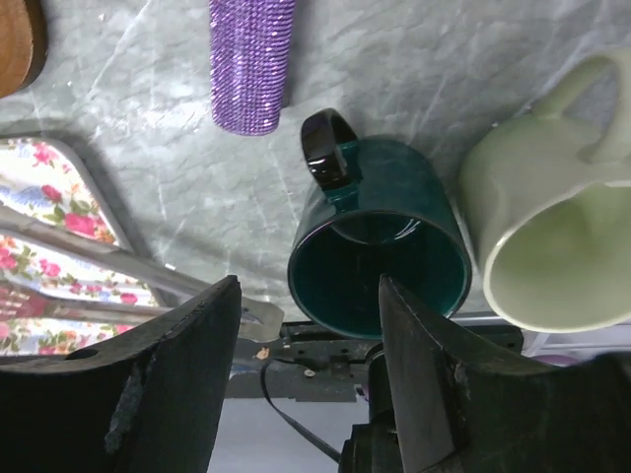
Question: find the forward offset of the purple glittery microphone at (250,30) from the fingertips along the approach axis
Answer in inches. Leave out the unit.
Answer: 3.9

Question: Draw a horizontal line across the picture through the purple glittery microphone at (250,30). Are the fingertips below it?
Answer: yep

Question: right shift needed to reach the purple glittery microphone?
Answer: nope

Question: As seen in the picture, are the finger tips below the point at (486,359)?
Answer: nope

